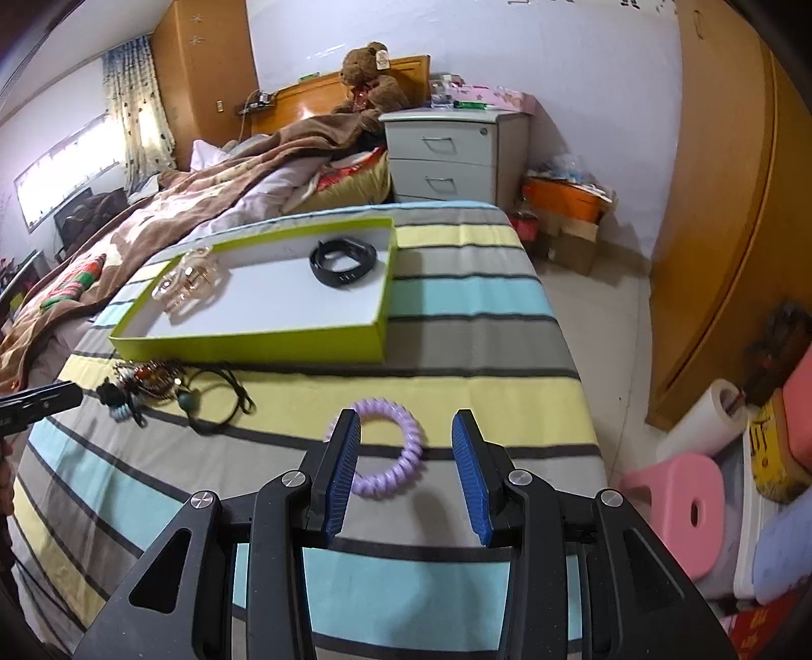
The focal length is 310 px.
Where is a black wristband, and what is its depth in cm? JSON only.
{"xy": [359, 251], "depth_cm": 27.2}
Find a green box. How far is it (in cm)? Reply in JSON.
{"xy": [350, 340], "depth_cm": 18.0}
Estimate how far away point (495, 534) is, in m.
0.065
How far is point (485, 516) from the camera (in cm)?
7.0
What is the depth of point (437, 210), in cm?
35.3
